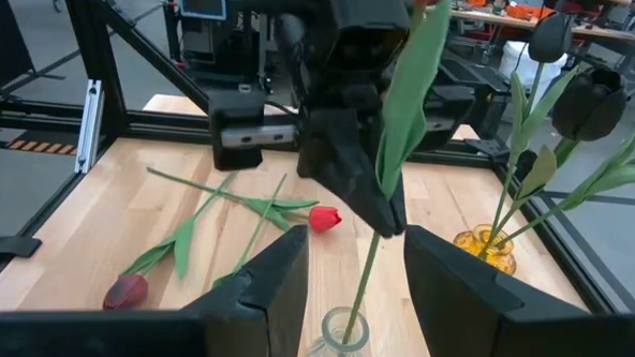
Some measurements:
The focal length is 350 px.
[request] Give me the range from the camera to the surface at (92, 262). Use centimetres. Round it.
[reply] I'd estimate 42 cm.
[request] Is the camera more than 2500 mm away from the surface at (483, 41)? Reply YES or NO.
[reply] YES.
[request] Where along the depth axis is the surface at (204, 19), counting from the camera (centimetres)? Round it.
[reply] It's 248 cm away.
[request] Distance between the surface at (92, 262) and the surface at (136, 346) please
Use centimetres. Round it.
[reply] 47 cm
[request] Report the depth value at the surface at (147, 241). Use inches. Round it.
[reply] Somewhere near 18 in.
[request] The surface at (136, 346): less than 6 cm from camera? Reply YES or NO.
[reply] YES.
